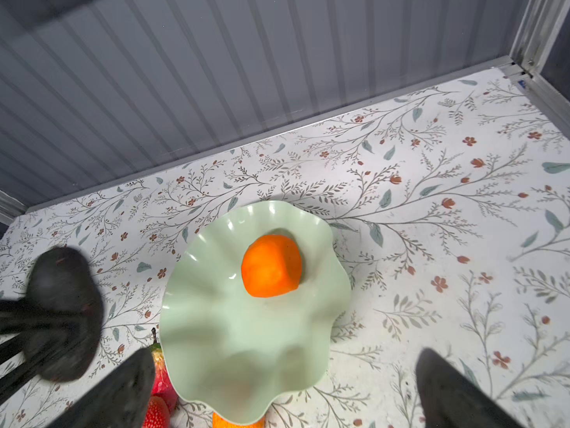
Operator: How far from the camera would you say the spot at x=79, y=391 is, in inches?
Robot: 14.4 inches
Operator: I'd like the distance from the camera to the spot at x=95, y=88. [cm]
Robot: 48.4 centimetres
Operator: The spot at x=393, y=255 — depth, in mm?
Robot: 328 millimetres
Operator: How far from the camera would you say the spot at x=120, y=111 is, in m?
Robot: 0.522 metres
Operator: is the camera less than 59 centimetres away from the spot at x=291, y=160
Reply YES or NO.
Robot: YES
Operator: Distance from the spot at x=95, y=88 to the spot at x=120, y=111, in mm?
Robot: 51 millimetres
